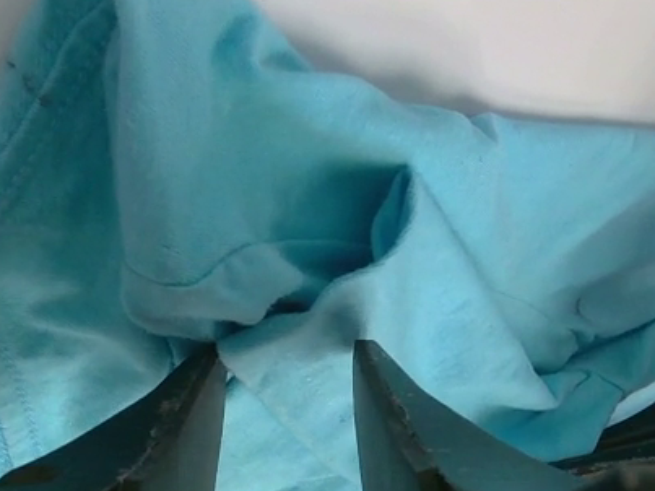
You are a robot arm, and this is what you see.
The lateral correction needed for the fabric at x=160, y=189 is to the left.
